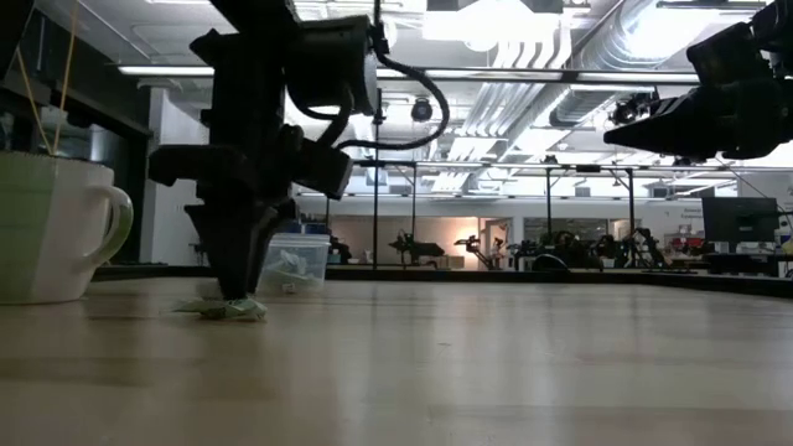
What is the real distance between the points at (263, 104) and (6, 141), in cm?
29.0
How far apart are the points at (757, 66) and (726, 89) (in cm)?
5.8
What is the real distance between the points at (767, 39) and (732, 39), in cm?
2.3
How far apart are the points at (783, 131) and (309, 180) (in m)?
0.42
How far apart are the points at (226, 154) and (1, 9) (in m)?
0.34
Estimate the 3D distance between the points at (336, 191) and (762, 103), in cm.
33.4
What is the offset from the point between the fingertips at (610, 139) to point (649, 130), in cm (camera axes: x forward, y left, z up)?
-2.2, -2.7, 0.4
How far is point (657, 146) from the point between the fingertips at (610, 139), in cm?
4.3
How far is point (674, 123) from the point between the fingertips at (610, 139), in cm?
5.6
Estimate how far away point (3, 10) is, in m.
0.37
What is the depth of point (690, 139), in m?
0.38
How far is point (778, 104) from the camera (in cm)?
30.9
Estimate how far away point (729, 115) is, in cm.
35.4
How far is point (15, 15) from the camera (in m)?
0.38
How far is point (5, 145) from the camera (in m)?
0.39
